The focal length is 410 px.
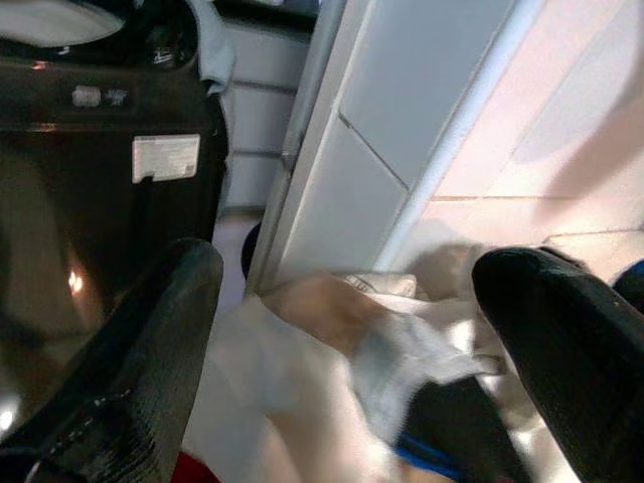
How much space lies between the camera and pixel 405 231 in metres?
0.316

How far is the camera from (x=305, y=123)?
0.406 meters

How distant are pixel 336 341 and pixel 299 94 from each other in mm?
284

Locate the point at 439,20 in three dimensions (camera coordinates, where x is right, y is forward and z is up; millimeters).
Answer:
(77, 262, 139)

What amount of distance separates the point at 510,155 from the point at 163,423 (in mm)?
295

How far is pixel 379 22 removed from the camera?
31.1 cm

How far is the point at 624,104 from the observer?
0.303m

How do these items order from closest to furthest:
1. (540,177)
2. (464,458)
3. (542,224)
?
(464,458)
(540,177)
(542,224)

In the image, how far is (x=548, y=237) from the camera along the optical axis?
0.414 meters

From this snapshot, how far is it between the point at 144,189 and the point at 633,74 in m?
0.440

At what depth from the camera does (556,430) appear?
3.00 inches

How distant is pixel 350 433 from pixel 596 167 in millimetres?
332

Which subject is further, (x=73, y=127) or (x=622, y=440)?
(x=73, y=127)

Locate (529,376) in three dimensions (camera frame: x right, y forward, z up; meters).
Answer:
(0.044, 0.084, -0.030)

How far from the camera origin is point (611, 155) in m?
0.348

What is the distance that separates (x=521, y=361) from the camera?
0.284 ft

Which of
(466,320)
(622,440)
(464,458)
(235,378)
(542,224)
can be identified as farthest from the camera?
(542,224)

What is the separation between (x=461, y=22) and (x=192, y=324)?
0.249m

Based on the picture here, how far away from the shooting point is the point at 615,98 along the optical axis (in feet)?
0.966

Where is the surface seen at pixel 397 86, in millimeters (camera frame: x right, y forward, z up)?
(58, 300, 110)

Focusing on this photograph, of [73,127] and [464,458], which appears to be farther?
[73,127]

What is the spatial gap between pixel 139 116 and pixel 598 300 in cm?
40.5

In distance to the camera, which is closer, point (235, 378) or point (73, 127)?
point (235, 378)
